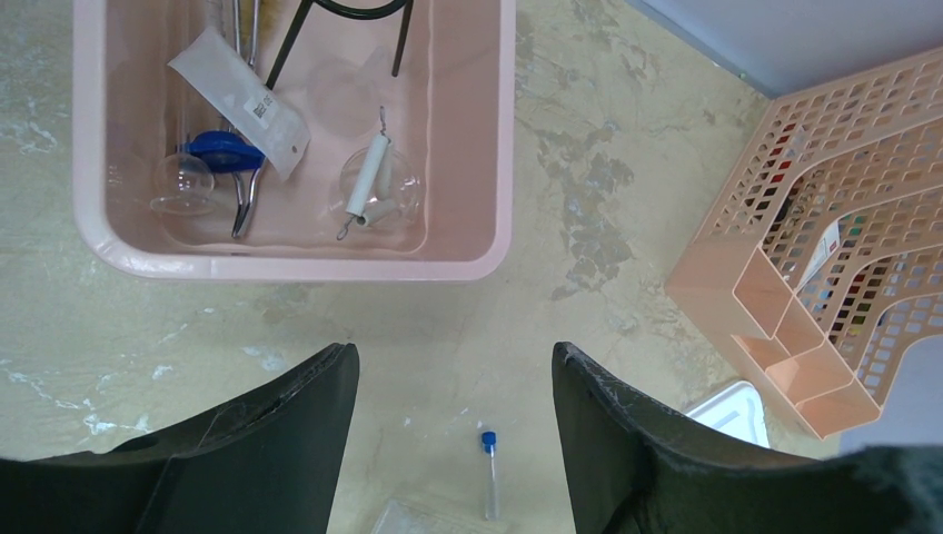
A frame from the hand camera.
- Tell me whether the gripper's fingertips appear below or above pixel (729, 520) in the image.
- above
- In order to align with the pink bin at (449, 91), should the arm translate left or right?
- left
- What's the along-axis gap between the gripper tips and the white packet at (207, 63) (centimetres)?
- 21.6 cm
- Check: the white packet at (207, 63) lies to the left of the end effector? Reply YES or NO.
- YES
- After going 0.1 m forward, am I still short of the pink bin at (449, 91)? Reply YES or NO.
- YES
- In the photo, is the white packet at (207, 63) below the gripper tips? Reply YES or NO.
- NO
